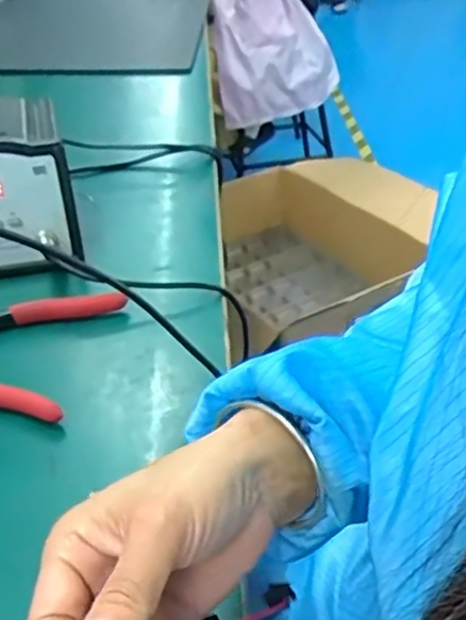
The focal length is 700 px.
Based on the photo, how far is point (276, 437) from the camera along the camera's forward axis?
11.84 inches

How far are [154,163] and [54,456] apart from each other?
19.09 inches

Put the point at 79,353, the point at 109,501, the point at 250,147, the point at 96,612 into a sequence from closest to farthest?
the point at 96,612
the point at 109,501
the point at 79,353
the point at 250,147

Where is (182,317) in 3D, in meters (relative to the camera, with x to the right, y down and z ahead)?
(-0.040, 0.008, 0.572)

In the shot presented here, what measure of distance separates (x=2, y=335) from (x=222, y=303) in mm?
174

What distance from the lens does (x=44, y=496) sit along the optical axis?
0.416 meters

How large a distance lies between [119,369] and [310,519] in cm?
23.6

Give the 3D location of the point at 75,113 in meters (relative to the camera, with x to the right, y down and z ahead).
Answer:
(-0.204, -0.250, 0.985)

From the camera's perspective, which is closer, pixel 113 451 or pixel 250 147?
pixel 113 451

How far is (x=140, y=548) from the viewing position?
241 millimetres

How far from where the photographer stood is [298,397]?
0.966 feet

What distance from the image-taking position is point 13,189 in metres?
0.616

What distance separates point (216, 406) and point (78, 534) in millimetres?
92

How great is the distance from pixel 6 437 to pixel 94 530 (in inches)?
8.34

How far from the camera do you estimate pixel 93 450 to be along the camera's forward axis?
17.43 inches

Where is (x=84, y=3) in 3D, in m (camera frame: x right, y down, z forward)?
(-0.355, -0.728, 1.868)

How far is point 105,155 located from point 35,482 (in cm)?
49.5

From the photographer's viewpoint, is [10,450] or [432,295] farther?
[10,450]

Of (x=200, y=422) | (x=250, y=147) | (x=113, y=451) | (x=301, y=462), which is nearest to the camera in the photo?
(x=301, y=462)

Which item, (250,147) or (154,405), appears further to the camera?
(250,147)

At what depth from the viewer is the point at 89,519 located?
26.5cm

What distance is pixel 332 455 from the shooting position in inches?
11.38

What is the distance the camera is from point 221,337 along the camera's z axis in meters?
0.566
